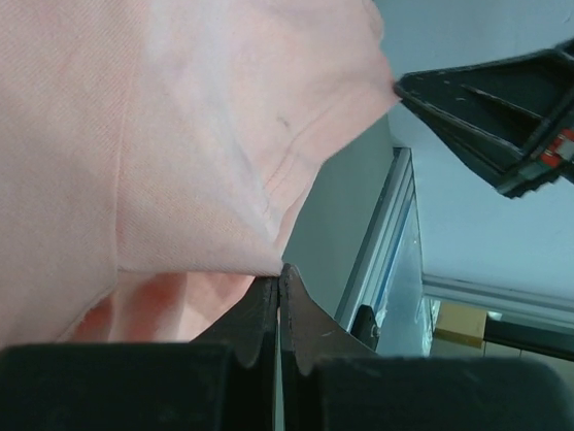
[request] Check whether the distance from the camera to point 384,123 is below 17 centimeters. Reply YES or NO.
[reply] NO
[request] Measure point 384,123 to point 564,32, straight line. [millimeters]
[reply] 164 millimeters
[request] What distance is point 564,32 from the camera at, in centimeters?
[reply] The camera is 35.2 centimeters from point 564,32.
